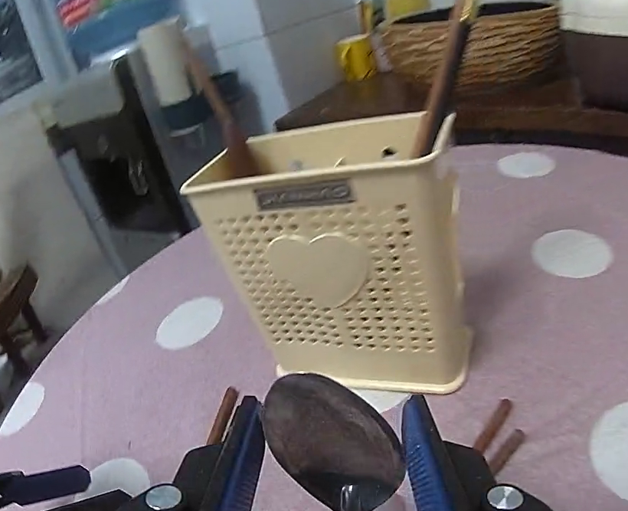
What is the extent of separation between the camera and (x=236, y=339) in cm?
38.0

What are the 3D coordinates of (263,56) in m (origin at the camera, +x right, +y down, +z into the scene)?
(-0.112, -0.436, 0.962)

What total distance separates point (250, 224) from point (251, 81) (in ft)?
2.844

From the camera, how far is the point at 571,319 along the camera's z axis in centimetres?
28.8

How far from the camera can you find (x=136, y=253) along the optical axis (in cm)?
116.6

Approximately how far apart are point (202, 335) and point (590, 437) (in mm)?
313

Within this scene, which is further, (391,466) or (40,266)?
(40,266)

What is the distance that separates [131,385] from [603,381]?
0.355m

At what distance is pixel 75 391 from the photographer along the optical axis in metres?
0.379

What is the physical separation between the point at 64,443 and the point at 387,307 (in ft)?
0.935

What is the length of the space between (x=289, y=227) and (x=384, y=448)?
14.8cm

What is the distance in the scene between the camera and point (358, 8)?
1.162 metres

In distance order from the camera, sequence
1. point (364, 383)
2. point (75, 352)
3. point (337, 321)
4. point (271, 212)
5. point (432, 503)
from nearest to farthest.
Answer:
point (432, 503), point (271, 212), point (337, 321), point (364, 383), point (75, 352)

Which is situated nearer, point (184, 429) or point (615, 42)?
point (184, 429)

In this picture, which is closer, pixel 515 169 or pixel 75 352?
pixel 75 352

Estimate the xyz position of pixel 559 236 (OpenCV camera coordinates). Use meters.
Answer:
(0.212, -0.019, 0.370)

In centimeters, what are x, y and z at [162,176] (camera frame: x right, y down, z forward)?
(-32.2, -17.0, 95.9)

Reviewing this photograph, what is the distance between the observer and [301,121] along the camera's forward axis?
91.9 centimetres

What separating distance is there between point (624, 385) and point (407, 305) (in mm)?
145

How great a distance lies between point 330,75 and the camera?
43.78 inches

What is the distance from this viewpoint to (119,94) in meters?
0.838

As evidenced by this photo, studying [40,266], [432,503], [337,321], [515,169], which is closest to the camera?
[432,503]

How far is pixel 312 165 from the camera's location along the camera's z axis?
11.28 inches
